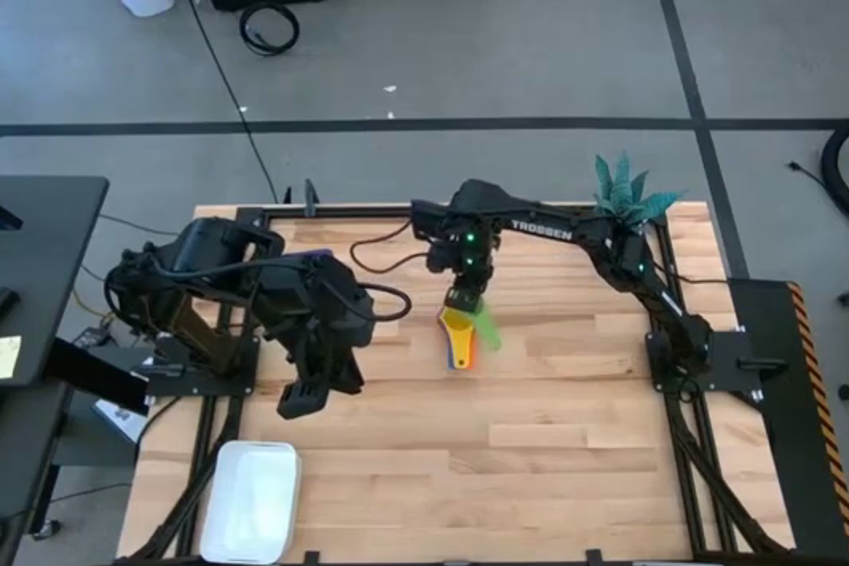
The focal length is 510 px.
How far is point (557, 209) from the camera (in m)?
0.75
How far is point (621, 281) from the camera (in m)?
0.77
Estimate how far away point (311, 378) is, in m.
0.53
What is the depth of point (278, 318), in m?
0.53
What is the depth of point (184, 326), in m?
0.74
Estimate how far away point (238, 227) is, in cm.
49.9
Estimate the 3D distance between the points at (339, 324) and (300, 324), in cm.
4.1
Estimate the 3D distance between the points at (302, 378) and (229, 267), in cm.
14.0
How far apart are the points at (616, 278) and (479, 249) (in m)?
0.22
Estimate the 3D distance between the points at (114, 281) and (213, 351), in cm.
30.8
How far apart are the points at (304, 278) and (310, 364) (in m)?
0.14
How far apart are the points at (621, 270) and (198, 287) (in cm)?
56.1
